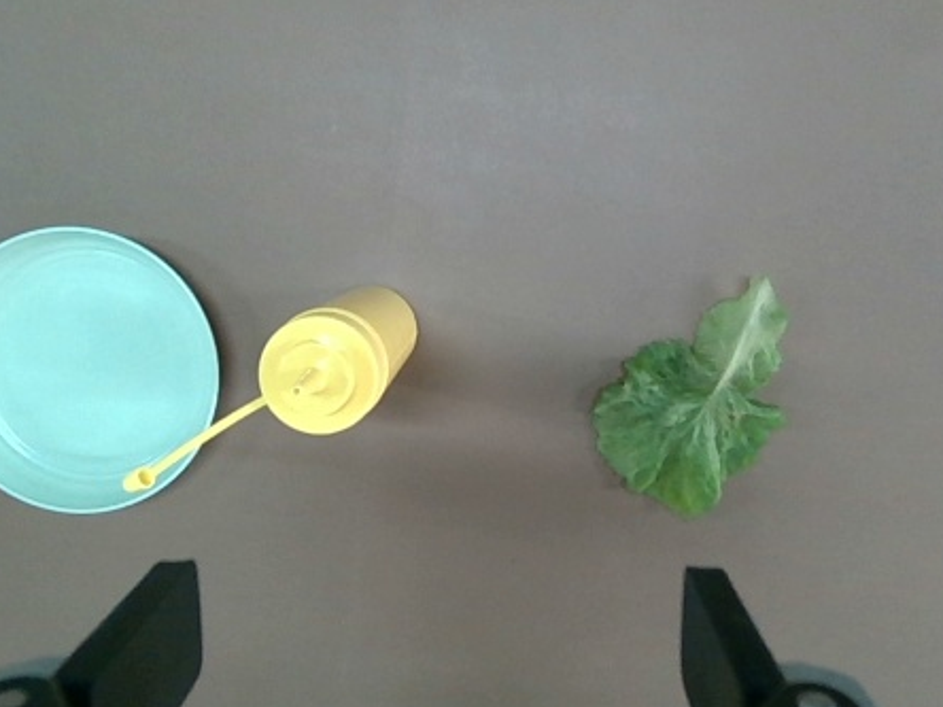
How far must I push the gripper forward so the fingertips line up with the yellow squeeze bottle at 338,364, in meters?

0.244

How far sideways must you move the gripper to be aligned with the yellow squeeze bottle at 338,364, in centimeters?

6.8 left

